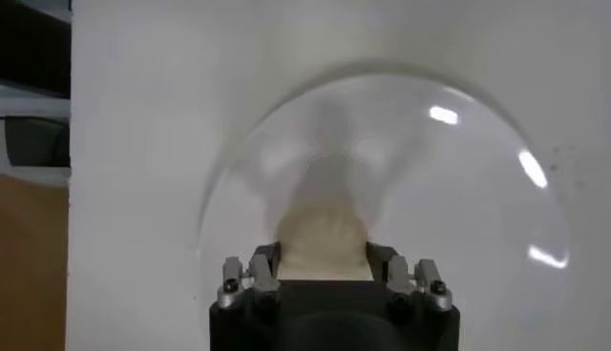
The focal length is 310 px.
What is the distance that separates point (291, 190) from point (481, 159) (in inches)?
6.49

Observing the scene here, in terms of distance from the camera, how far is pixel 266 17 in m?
0.280

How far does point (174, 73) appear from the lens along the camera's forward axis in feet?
0.916

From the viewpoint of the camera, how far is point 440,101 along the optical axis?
0.841 feet

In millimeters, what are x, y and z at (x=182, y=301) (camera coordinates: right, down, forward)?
(-113, 112, 279)

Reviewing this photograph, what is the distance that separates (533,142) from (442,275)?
0.150m

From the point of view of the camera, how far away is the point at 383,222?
28.0 cm

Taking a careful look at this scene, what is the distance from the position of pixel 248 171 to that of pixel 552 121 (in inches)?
11.12

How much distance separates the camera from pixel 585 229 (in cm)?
29.1

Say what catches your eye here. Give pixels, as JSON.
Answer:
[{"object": "bun", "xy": [325, 238]}]

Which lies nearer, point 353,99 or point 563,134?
point 353,99

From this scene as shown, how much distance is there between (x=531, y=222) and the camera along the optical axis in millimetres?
273

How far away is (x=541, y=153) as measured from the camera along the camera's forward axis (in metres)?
0.289

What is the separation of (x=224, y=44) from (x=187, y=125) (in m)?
0.080

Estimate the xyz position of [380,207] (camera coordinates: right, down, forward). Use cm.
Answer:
(6.4, 2.7, 27.9)

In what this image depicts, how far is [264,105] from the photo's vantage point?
28.0 centimetres
